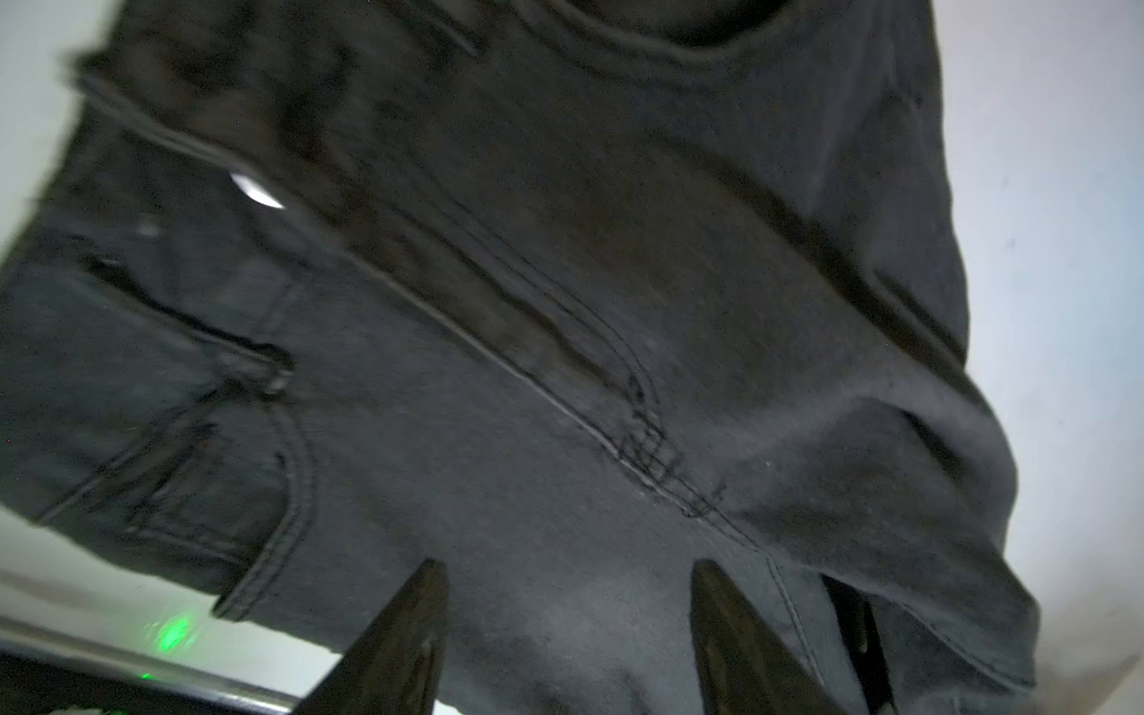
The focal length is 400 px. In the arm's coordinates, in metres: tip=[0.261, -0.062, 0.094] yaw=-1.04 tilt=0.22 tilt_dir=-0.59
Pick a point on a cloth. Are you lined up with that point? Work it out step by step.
Cloth: pixel (578, 346)
Going straight down, the gripper lands at: (532, 433)
Gap right in the image ≈ 0.016 m
Gap up in the image ≈ 0.035 m
Image right, in the arm's axes = (cos(yaw), sin(yaw)) = (cos(-1.04), sin(-1.04)) = (0.506, -0.862)
Image up, in the arm's axes = (-sin(yaw), cos(yaw)) = (0.862, 0.506)
Move = gap right × image right + gap up × image up = 0.016 × (0.506, -0.862) + 0.035 × (0.862, 0.506) = (0.038, 0.004) m
Goal = tip + move = (0.261, -0.062) + (0.038, 0.004) = (0.299, -0.058) m
Distance to move = √(0.038² + 0.004²) = 0.038 m
Lined up (within 0.02 m)? 0.038 ≥ 0.02, so no
